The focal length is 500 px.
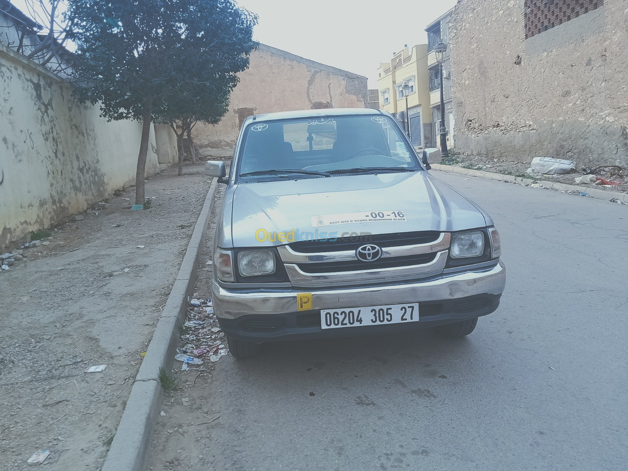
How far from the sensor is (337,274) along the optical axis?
291cm

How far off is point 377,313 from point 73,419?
1831 mm

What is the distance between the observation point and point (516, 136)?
637 inches

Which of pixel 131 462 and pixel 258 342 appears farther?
pixel 258 342

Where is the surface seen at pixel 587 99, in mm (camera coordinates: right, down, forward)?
(6873, -3429, 12617)

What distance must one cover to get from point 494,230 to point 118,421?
2.51m

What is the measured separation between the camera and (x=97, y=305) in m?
4.75

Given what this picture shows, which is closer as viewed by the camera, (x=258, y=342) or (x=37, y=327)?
(x=258, y=342)

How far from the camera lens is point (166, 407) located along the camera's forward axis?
9.87 feet

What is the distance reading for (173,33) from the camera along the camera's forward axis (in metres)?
10.6

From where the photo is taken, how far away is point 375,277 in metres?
2.94

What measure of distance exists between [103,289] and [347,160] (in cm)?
295

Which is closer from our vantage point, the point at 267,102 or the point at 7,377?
the point at 7,377

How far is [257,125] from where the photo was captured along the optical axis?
464 cm

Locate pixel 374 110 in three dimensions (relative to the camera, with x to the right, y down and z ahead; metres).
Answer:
(0.59, -1.22, 4.90)

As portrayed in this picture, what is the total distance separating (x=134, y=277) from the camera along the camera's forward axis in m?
5.70

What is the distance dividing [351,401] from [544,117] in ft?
45.7

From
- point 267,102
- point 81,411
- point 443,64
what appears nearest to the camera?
point 81,411

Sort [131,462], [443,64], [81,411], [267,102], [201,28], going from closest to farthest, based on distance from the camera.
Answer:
[131,462], [81,411], [201,28], [267,102], [443,64]

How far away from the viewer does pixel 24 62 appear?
8312 millimetres

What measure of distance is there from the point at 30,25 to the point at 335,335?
9.20 metres

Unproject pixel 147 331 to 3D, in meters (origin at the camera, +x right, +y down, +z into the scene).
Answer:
(-1.35, 0.78, 4.06)

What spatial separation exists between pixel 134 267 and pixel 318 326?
3.90m
